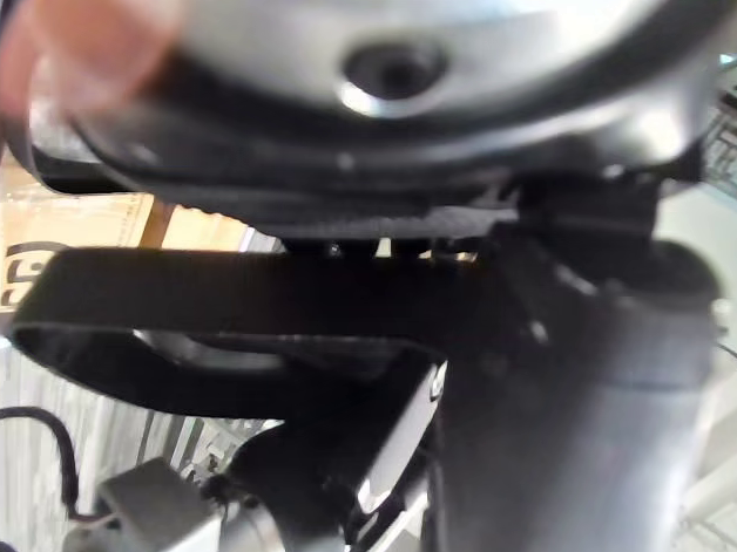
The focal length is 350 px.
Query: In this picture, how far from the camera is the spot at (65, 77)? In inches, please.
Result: Approximately 1.9 inches.
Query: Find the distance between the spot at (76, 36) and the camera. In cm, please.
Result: Approximately 6.6 centimetres.
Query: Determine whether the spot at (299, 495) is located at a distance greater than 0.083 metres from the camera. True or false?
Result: True.
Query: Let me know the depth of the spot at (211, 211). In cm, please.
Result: Approximately 7.3 centimetres.
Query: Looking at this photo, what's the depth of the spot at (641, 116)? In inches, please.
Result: Approximately 1.6 inches.
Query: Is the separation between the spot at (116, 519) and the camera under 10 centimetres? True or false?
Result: False.
